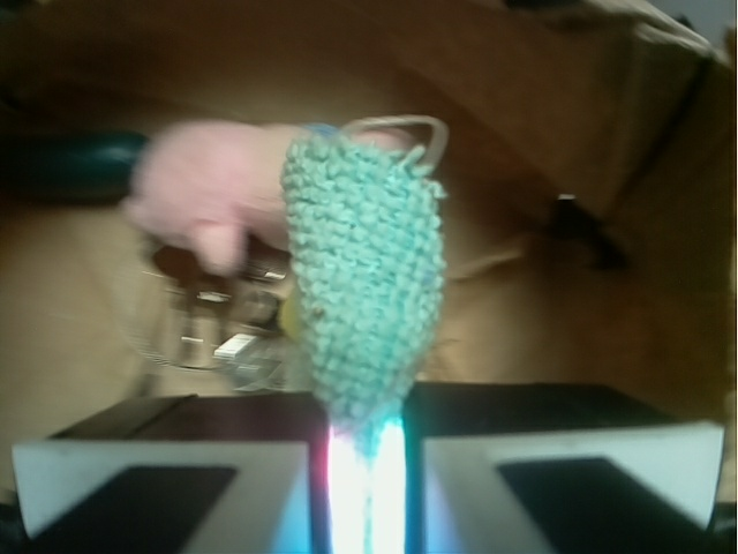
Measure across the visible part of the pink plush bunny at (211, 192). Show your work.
Real span ≈ 4.2 cm
Opposite edges: (198, 259), (227, 121)
Apparent span = √((227 - 198)² + (259 - 121)²) = 141 px
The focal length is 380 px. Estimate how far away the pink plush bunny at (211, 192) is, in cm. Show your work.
Distance from the camera = focal length × real span / apparent span = 380 × 4.2 / 141 = 11.3 cm
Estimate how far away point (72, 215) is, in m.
0.143
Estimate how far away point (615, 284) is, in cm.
13.7
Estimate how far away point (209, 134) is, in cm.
10.9
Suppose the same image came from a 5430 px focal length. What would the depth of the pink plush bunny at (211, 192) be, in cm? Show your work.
Distance from the camera = focal length × real span / apparent span = 5430 × 4.2 / 141 = 161.7 cm
